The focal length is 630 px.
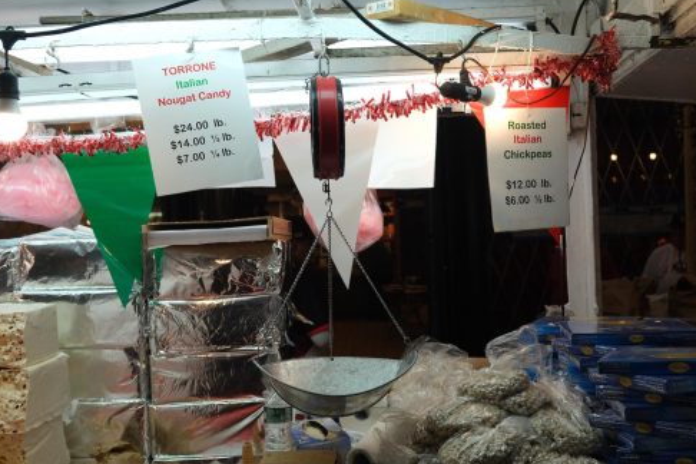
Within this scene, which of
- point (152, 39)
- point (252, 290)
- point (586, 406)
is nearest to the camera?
point (586, 406)

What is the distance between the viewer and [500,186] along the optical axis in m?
2.77

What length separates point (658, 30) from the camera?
245 centimetres

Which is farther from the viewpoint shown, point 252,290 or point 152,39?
point 252,290

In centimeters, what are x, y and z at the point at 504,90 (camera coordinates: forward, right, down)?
(279, 70, -63)

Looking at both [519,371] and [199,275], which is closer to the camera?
[519,371]

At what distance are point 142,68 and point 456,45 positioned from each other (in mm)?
1236

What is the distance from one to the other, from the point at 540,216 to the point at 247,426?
1.89 metres

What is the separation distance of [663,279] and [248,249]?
301 cm

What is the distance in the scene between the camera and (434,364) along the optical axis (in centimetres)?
251

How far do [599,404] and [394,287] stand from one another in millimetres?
5244

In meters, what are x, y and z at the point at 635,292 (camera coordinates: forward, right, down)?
(3.90, 1.83, 0.39)

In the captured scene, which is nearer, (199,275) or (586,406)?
(586,406)

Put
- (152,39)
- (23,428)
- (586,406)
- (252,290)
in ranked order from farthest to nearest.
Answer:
(252,290) > (23,428) > (152,39) > (586,406)

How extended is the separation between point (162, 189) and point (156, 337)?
128cm

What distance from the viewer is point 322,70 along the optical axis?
8.34 feet

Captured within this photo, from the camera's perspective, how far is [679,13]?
236 centimetres

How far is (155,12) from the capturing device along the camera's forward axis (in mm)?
2249

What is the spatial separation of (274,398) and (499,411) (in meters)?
1.19

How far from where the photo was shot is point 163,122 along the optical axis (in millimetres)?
2401

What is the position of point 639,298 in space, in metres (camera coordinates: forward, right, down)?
(3.92, 1.86, 0.43)

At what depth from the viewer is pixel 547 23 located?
3.23 m

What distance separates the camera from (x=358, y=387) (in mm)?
2111
